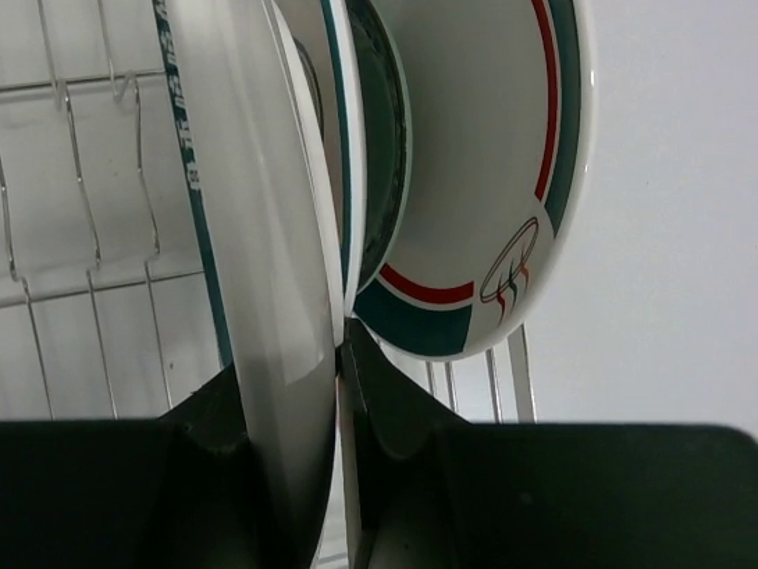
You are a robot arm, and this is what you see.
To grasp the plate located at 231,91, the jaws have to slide left.
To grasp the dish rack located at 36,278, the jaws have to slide left.
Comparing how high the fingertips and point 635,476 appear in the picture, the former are higher.
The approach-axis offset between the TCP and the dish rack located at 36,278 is 4.2 inches.
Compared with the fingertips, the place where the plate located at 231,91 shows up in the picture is higher.
